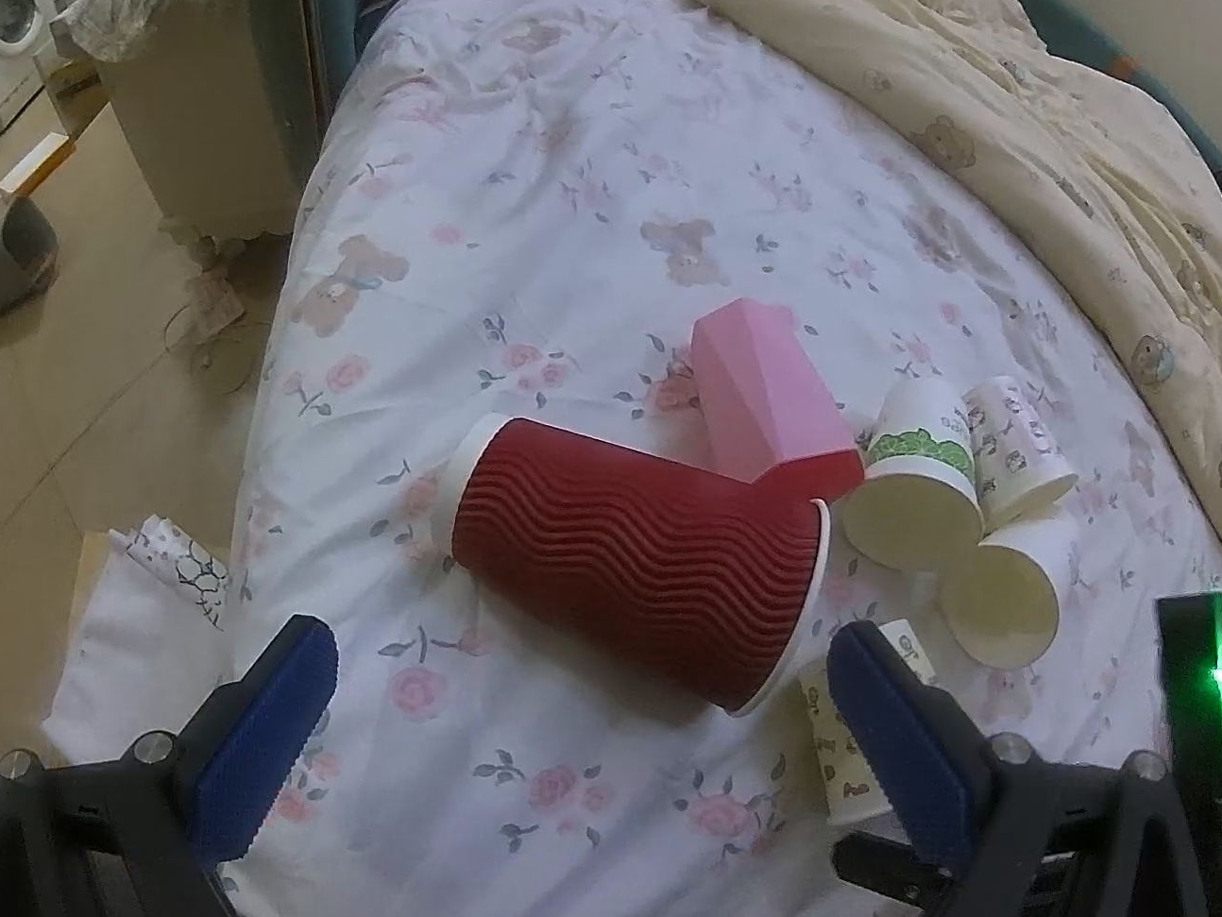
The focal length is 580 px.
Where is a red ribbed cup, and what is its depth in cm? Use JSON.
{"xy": [689, 573], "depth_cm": 17.7}
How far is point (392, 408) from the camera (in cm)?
24.5
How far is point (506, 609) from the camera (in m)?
0.226
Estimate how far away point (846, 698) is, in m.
0.098
